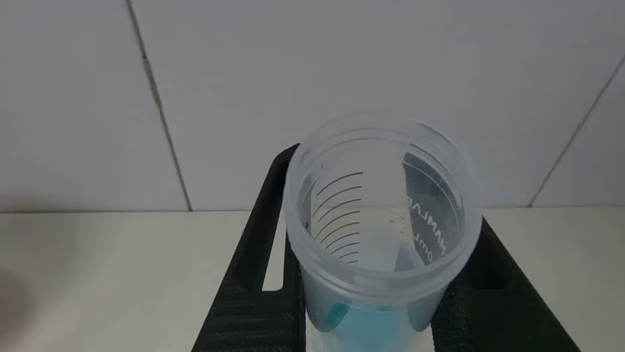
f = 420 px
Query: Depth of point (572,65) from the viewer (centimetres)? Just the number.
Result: 35.7
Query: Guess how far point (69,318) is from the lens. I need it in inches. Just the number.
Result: 15.9
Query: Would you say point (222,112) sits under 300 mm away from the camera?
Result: no
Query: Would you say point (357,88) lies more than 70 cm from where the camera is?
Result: no
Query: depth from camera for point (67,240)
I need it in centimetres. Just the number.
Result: 46.2
